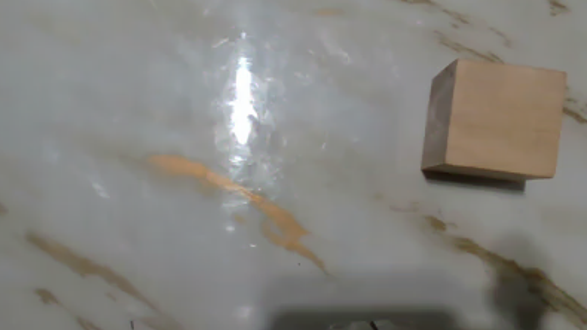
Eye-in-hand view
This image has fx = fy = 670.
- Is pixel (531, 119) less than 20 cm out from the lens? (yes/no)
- no
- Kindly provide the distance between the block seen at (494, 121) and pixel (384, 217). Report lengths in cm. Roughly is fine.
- about 8 cm
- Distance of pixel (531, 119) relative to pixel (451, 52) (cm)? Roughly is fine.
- about 7 cm
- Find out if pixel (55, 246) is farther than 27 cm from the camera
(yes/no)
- yes
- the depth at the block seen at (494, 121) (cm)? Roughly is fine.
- about 32 cm
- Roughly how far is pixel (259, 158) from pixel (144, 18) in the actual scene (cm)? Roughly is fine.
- about 10 cm
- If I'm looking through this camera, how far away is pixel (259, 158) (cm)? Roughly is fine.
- about 36 cm
